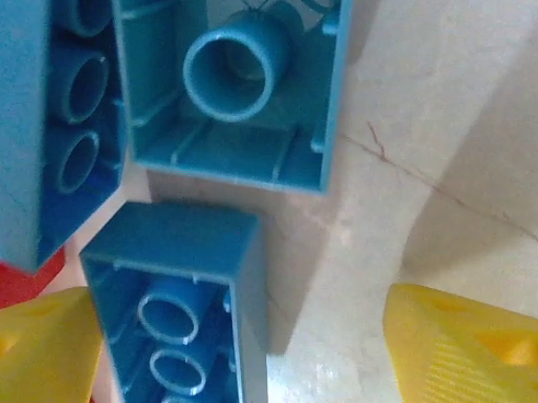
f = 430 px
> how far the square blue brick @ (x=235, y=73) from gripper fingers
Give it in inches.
Approximately 2 in.
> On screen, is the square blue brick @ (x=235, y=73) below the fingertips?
No.
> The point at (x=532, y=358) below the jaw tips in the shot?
Yes.
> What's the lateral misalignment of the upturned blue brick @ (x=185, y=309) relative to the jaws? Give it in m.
Looks like 0.01 m to the left.
